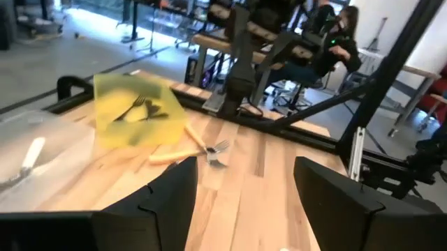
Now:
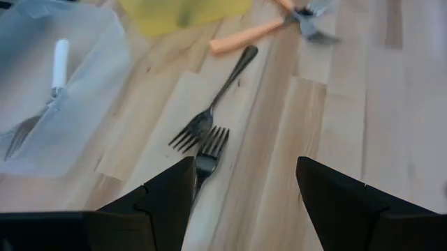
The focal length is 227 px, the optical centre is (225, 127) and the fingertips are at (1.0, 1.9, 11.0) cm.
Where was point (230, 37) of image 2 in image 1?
[163, 155]
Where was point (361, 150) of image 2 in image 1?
[233, 228]
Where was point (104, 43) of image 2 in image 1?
[80, 144]
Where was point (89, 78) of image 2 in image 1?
[55, 165]
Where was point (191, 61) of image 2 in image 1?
[132, 166]
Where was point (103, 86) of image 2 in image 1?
[66, 171]
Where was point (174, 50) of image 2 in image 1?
[122, 158]
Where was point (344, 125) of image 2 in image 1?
[225, 214]
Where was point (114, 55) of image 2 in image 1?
[82, 152]
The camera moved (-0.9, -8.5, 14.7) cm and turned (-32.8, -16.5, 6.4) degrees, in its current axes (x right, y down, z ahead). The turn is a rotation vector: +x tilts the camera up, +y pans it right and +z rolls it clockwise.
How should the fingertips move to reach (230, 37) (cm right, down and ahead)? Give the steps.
Same point in image 1: (163, 155)
Lens distortion: small, but the parallax is too slight for a reliable depth
Estimated depth ≈ 30.1 cm
Right of the camera ≈ 0.7 cm
Down from the camera ≈ -12.1 cm
Offset = (right, down, depth) − fingertips = (0.7, -12.1, 30.1) − (1.0, 1.9, 11.0) = (-0.3, -14.0, 19.1) cm
Between the fingers? no
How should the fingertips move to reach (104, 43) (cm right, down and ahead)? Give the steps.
Same point in image 1: (80, 144)
Lens distortion: small
Without the rotation = (80, 144) rotated by (32.8, 16.5, -6.4) degrees = (146, 24)
Disparity in x = 146 − 104 = 42 px
Pixels from centre = 146 − 225 = -79 px
Depth = (focal length × move right − pixels from centre × move ahead) / disparity = (227 × (-0.9) − (-79) × 14.7) / 42 = (-204.3 − (-1161.3)) / 42 = 957 / 42 = 22.8 cm
Right of the camera ≈ -12.3 cm
Down from the camera ≈ -8.6 cm
Offset = (right, down, depth) − fingertips = (-12.3, -8.6, 22.8) − (1.0, 1.9, 11.0) = (-13.3, -10.5, 11.8) cm
Between the fingers? no
